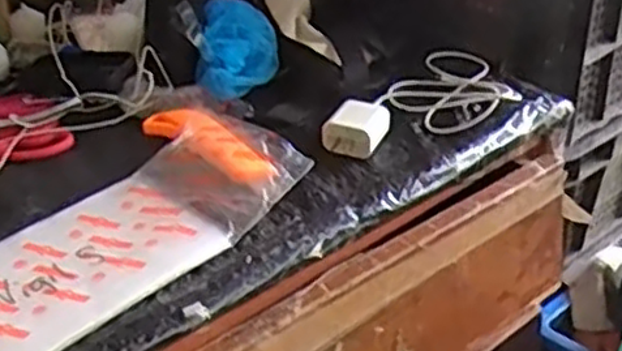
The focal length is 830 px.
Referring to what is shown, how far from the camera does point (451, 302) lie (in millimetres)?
673

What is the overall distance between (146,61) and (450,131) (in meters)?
0.274

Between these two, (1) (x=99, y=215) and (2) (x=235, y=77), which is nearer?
(1) (x=99, y=215)

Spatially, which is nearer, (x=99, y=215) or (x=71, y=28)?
(x=99, y=215)

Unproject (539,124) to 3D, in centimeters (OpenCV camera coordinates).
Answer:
(19.9, -4.4, 73.2)

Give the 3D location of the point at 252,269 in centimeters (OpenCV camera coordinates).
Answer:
(-4.0, 6.3, 56.3)

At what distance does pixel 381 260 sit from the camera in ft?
2.026

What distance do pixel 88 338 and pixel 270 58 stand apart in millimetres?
333

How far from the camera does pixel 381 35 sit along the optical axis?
0.837 meters

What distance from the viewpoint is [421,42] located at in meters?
0.851

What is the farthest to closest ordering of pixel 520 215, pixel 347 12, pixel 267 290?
1. pixel 347 12
2. pixel 520 215
3. pixel 267 290

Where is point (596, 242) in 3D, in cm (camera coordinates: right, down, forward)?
(35.4, 8.2, 104.8)

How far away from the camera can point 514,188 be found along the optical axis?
687mm

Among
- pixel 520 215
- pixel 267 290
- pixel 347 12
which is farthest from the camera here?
pixel 347 12

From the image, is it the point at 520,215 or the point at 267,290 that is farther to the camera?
the point at 520,215

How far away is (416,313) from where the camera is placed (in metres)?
0.652

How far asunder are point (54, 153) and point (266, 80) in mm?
196

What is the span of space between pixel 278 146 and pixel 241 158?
0.029 meters

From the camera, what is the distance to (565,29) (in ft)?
2.747

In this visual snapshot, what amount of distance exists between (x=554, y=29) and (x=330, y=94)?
26.1 centimetres

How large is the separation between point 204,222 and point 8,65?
349 mm

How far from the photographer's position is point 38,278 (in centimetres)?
54.7

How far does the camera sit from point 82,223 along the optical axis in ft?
1.952
